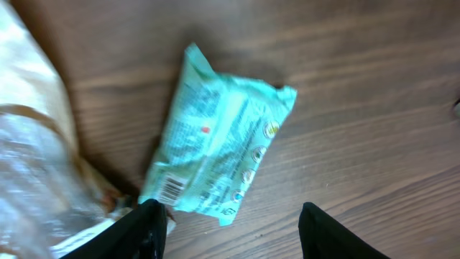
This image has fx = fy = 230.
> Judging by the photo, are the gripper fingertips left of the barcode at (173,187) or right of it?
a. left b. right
b
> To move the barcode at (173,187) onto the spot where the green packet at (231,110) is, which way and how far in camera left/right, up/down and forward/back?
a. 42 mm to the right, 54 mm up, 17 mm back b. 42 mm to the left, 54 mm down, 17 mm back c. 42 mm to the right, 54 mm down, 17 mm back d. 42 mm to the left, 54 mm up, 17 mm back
a
